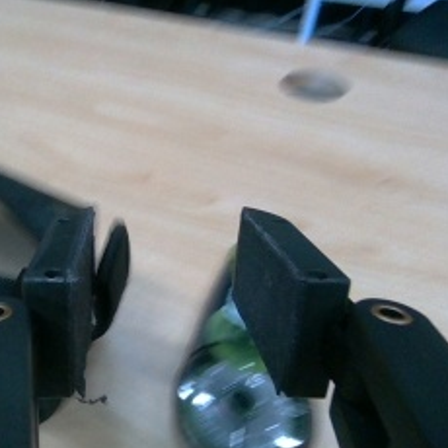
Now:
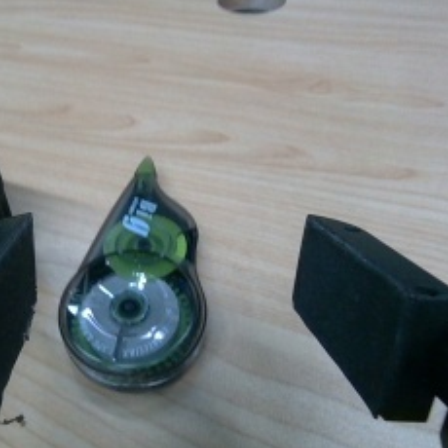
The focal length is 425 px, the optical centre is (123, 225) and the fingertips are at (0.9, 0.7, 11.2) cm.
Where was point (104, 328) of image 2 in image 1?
[217, 419]
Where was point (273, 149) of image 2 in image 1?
[349, 245]
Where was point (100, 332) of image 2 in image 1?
[213, 423]
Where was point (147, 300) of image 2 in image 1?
[257, 399]
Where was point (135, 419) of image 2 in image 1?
out of view
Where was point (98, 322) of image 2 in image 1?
[211, 412]
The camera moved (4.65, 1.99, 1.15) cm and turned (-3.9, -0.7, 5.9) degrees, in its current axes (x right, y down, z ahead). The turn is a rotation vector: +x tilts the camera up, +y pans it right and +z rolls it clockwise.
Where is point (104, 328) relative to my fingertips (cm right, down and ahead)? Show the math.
Match in image 1: (217, 419)
Lens distortion: small
With the camera's turn undone = (217, 419) rotated by (3.9, 0.7, -5.9) degrees = (237, 375)
Disparity in x = 237 − 104 = 133 px
Pixels from centre = 237 − 123 = 114 px
Depth = (focal length × move right − pixels from centre × move ahead) / disparity = (425 × 4.65 − 114 × 1.15) / 133 = (1976.25 − 131.1) / 133 = 1845.15 / 133 = 13.9 cm
Right of the camera = (x − centre x) × depth / focal length = (104 − 123) × 13.9 / 425 = -0.6 cm
Down from the camera = (y − centre y) × depth / focal length = (328 − 225) × 13.9 / 425 = 3.4 cm
Offset = (right, down, depth) − fingertips = (-0.6, 3.4, 13.9) − (0.9, 0.7, 11.2) = (-1.5, 2.7, 2.7) cm
Between the fingers? no
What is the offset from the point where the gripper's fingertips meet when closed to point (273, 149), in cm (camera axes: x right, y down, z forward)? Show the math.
Match in image 1: (349, 245)
Lens distortion: small
With the camera's turn undone = (349, 245) rotated by (3.9, 0.7, -5.9) degrees = (355, 192)
Disparity in x = 355 − 273 = 82 px
Pixels from centre = 355 − 123 = 232 px
Depth = (focal length × move right − pixels from centre × move ahead) / disparity = (425 × 4.65 − 232 × 1.15) / 82 = (1976.25 − 266.8) / 82 = 1709.45 / 82 = 20.8 cm
Right of the camera = (x − centre x) × depth / focal length = (273 − 123) × 20.8 / 425 = 7.3 cm
Down from the camera = (y − centre y) × depth / focal length = (149 − 225) × 20.8 / 425 = -3.7 cm
Offset = (right, down, depth) − fingertips = (7.3, -3.7, 20.8) − (0.9, 0.7, 11.2) = (6.4, -4.4, 9.6) cm
Between the fingers? no
